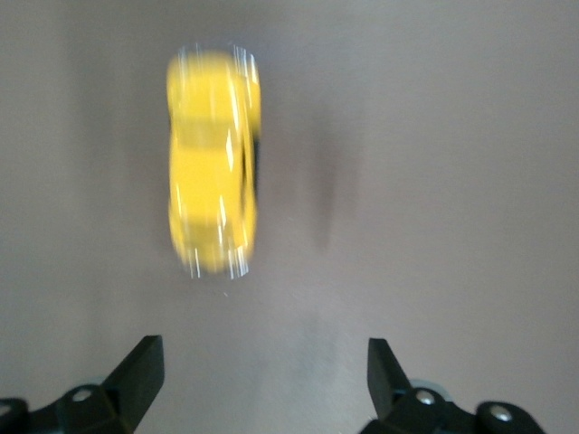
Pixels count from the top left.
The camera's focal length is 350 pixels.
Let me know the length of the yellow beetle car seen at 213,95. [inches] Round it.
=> approximately 5 inches
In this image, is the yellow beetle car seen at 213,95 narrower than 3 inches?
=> yes
